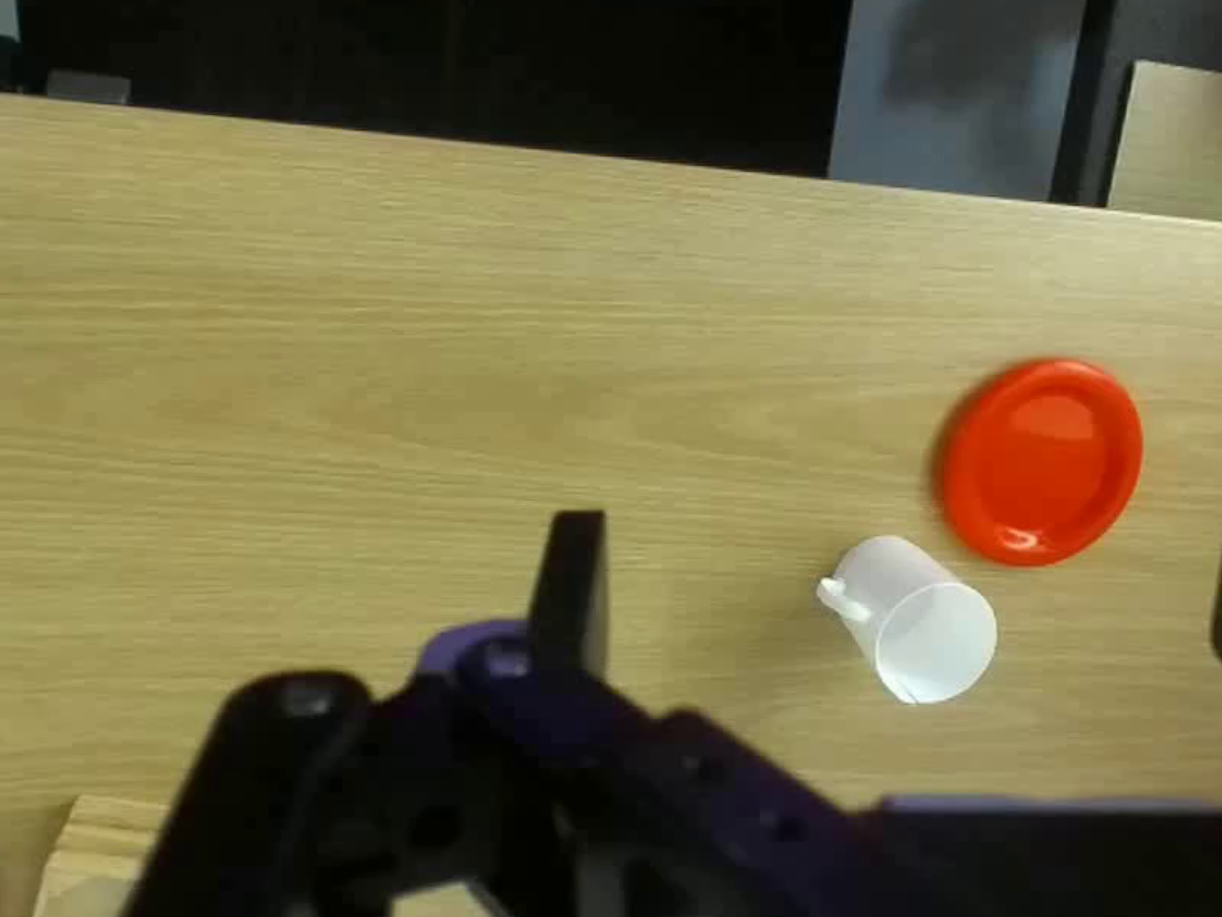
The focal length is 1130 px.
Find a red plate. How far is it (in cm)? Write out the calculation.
Position in the image: (1041, 455)
Edge pixels: (1041, 361), (1041, 564)
Span in the image = 564 - 361 = 203 px
Physical span ~ 13.1 cm
Depth = focal length * physical span / span in the image = 1130 * 13.1 / 203 = 72.9 cm
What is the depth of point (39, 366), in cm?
56.6
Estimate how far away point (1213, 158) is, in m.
0.828
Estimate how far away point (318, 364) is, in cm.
59.6
